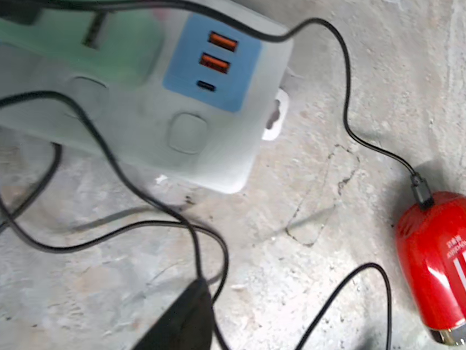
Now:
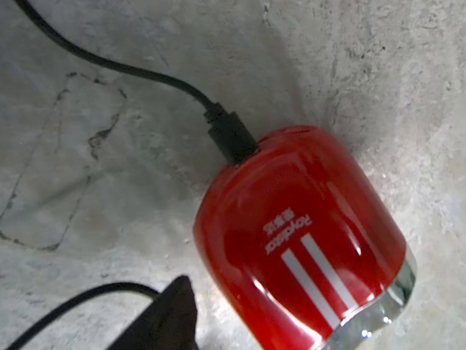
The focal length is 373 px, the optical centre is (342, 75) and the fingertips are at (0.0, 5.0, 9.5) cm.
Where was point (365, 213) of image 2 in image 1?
out of view
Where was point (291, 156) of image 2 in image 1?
[457, 205]
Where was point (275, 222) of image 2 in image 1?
[452, 241]
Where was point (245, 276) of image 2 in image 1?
[429, 273]
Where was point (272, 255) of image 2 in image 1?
[449, 260]
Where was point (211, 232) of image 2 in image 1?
[412, 245]
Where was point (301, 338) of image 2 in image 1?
[454, 314]
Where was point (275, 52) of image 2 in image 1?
[433, 147]
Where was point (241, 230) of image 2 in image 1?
[433, 244]
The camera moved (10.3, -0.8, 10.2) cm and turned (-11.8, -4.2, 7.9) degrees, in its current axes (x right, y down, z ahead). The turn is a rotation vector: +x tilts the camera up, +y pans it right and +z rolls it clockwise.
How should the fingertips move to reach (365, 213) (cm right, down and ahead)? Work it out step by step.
Same point in image 1: out of view, so can't triangulate
Estimated depth ≈ 11.8 cm
Right of the camera ≈ 0.7 cm
Down from the camera ≈ 4.1 cm
From the fingertips = (right, down, depth) − fingertips = (0.7, 4.1, 11.8) − (0.0, 5.0, 9.5) = (0.7, -0.9, 2.3) cm
Between the fingers? no
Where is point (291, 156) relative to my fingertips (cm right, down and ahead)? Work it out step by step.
Same point in image 1: (457, 205)
Lens distortion: small
With the camera's turn undone = (457, 205) rotated by (11.8, 4.2, -7.9) degrees = (493, 108)
Parallax in x = 493 − 291 = 202 px
Pixels from centre = 493 − 342 = 151 px
Depth = (focal length × move right − pixels from centre × move ahead) ÷ parallax = (373 × 10.3 − 151 × 10.2) ÷ 202 = (3841.9 − 1540.2) ÷ 202 = 2301.7 ÷ 202 = 11.4 cm
Right of the camera ≈ -1.5 cm
Down from the camera ≈ 2.3 cm
From the fingertips = (right, down, depth) − fingertips = (-1.5, 2.3, 11.4) − (0.0, 5.0, 9.5) = (-1.5, -2.7, 1.9) cm
Between the fingers? no
